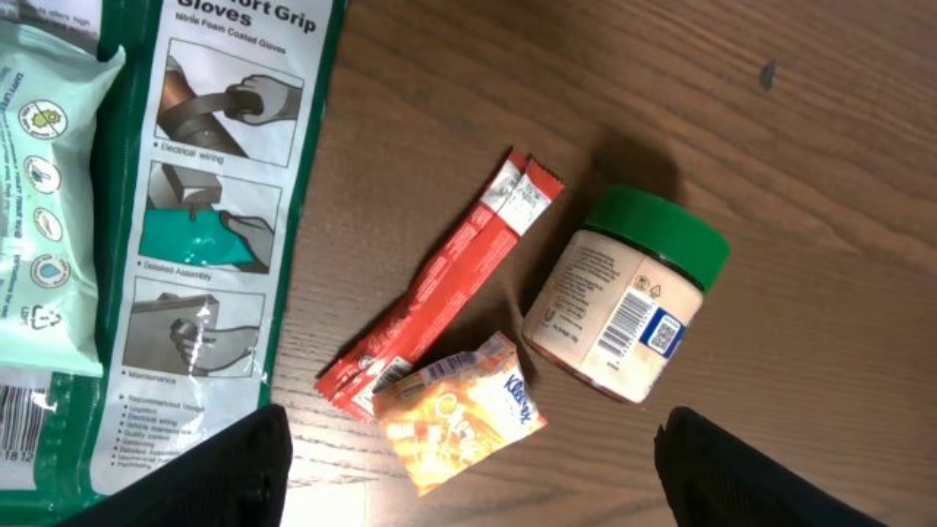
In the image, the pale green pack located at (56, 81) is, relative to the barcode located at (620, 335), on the left.
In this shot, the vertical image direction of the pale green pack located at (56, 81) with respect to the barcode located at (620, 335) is up.
